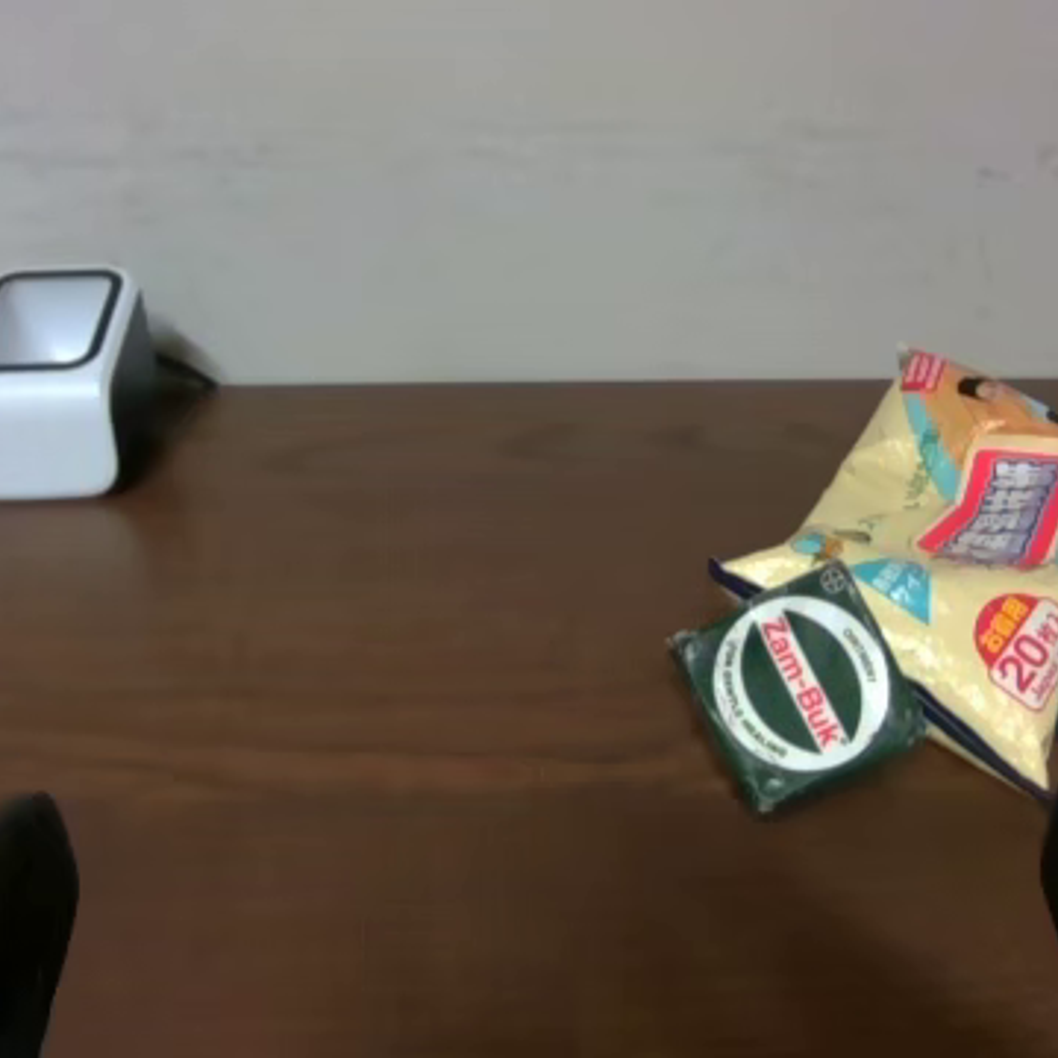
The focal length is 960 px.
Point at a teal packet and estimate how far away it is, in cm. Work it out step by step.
Position in the image: (794, 677)
Edges: (755, 599), (844, 777)
Apparent size = √((844 − 755)² + (777 − 599)²) = 199 px
Physical size ≈ 6.3 cm
Depth = focal length × physical size / apparent size = 960 × 6.3 / 199 = 30.4 cm
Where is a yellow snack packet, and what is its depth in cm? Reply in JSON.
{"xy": [971, 515], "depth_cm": 39.7}
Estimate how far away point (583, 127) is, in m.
0.53
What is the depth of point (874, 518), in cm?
40.1
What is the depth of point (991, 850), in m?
0.30
